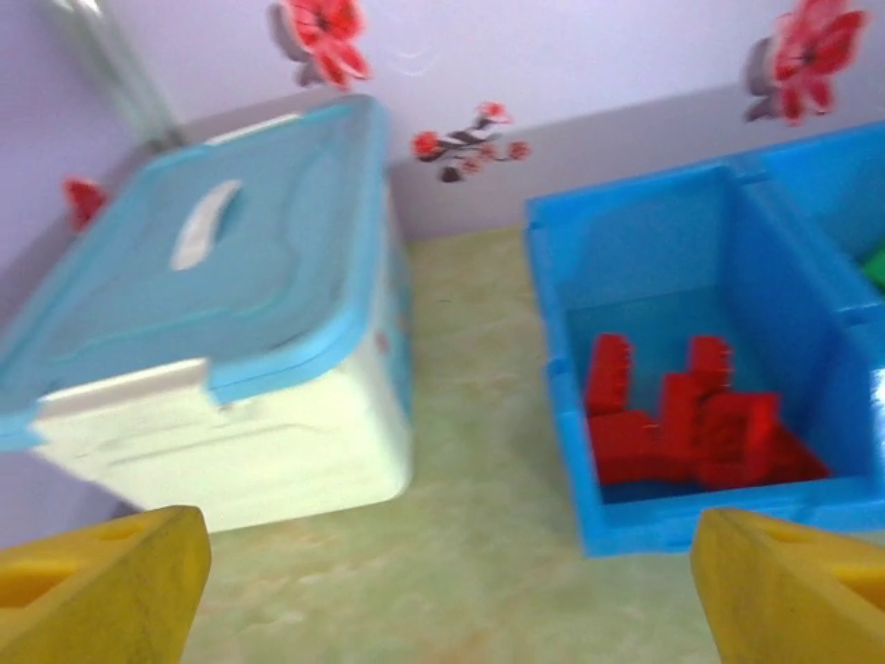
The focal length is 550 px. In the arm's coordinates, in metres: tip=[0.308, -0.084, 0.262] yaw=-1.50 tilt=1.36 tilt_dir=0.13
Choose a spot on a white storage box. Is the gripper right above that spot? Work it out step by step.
White storage box: at (208, 358)
Spot straight below the gripper: (514, 645)
Gap right in the image: about -0.136 m
Gap up in the image: about 0.132 m
Image right, in the arm's axes = (cos(yaw), sin(yaw)) = (cos(-1.50), sin(-1.50)) = (0.071, -0.997)
Image up, in the arm's axes = (-sin(yaw), cos(yaw)) = (0.997, 0.071)
Move = gap right * image right + gap up * image up = -0.136 * (0.071, -0.997) + 0.132 * (0.997, 0.071) = (0.122, 0.145) m
Goal = tip + move = (0.308, -0.084) + (0.122, 0.145) = (0.430, 0.061) m
Length of the move = sqrt(0.122^2 + 0.145^2) = 0.189 m
Lined up (within 0.02 m)? 0.189 >= 0.02, so no
